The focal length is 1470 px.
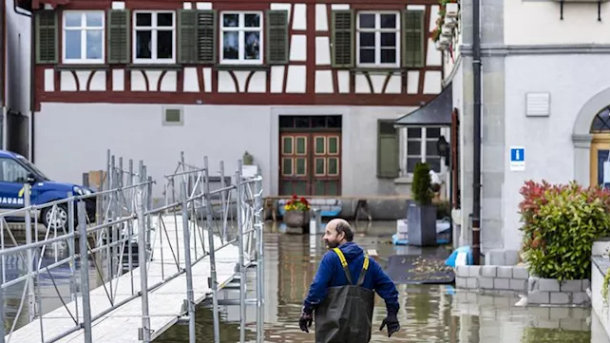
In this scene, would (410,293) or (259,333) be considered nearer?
(259,333)

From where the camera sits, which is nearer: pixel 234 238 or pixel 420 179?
pixel 234 238

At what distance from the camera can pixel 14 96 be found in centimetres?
3907

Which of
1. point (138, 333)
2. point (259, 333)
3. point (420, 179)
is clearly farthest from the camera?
point (420, 179)

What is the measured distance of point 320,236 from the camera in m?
30.8

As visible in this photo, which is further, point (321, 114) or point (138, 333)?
point (321, 114)

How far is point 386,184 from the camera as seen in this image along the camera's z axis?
3652 centimetres

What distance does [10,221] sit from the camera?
27262 millimetres

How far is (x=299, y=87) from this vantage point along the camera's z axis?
1442 inches

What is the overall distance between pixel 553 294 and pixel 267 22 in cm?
1890

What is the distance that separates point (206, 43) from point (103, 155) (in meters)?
3.82

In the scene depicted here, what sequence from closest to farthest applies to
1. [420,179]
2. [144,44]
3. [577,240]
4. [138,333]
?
[138,333] < [577,240] < [420,179] < [144,44]

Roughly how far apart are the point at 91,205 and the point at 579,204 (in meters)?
14.9

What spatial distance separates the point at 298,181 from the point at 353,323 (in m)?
25.7

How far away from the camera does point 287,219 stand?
32.1 m

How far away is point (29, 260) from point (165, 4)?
26.5m

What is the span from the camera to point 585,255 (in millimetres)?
18682

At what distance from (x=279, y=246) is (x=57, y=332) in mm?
16335

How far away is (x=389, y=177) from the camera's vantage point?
3646cm

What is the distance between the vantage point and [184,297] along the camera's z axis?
14.6 metres

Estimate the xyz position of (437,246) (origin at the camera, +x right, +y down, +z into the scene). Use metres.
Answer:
(2.44, 1.38, 27.10)

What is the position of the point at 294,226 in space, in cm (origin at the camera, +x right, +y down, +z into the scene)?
(-24, 121, 3220)

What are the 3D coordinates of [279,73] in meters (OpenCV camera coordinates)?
(-0.63, -2.44, 36.54)
